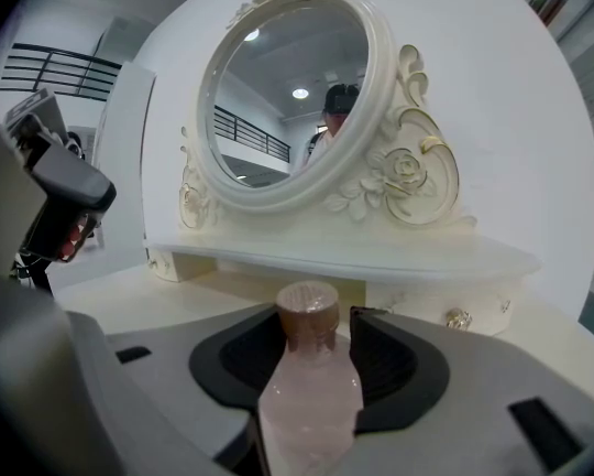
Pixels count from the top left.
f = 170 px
**Compute the norm of the vector from the brown cap located at x=308, y=315 to the surface at x=281, y=253. A rough figure will do.**
128 millimeters

**Give the depth of the surface at x=439, y=175 relative to the camera. A rough figure will do.**
174 millimeters

**Range to the brown cap located at x=308, y=315? A rough figure will do.**
84 millimeters

